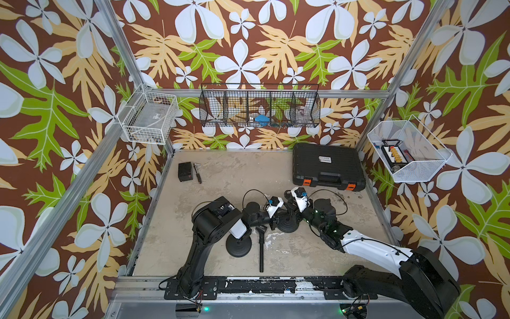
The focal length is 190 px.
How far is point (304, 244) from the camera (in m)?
0.87
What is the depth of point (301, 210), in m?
0.75
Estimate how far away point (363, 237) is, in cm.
57.3
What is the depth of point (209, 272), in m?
0.80
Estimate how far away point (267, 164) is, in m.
1.16
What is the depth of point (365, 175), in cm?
118.4
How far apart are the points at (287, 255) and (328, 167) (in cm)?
52.8
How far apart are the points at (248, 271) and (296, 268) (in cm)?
20.1
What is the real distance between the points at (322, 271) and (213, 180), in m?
0.69
